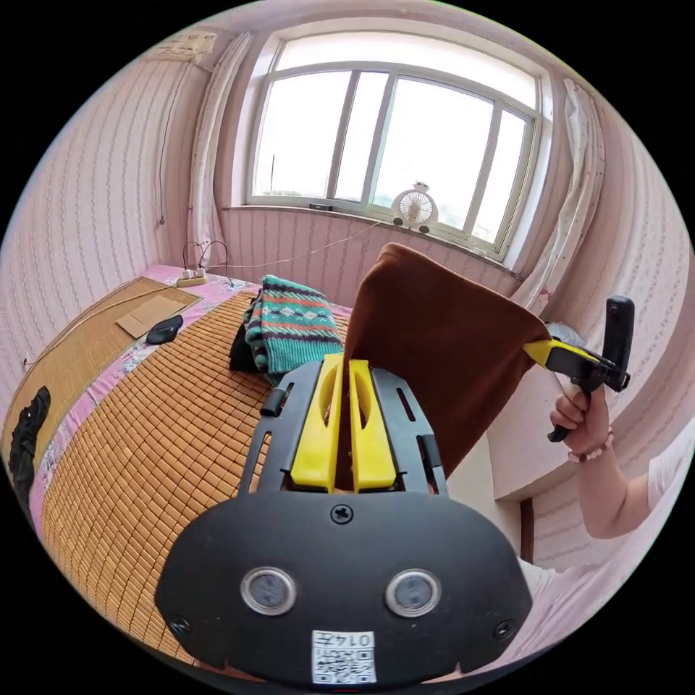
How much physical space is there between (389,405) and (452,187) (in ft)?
5.332

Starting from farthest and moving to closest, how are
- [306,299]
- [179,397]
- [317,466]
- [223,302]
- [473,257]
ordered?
[473,257]
[223,302]
[306,299]
[179,397]
[317,466]

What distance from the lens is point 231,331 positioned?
2.311 ft

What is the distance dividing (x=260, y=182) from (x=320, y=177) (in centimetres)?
56.2

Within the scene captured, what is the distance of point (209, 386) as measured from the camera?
1.670 feet

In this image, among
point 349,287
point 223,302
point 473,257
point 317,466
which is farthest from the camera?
point 349,287

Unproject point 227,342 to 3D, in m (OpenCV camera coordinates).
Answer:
(-0.439, -0.043, 0.657)

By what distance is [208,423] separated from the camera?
0.428 metres

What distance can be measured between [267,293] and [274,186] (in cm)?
144.5

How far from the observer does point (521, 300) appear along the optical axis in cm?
101.4

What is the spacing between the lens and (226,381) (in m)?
0.535

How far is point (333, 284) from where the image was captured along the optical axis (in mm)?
1460

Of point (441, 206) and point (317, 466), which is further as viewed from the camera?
point (441, 206)

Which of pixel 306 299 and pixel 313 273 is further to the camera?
pixel 313 273

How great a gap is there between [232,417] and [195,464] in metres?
0.154

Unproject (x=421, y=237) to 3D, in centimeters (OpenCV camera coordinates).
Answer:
(45.7, -74.4, 112.1)

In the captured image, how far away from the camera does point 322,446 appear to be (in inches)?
2.78

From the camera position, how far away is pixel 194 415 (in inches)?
17.09

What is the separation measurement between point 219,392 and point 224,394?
1.6cm

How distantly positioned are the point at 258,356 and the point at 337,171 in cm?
147.6

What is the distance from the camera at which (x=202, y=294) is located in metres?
0.879

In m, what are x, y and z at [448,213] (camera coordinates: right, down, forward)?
(0.697, -0.996, 1.132)
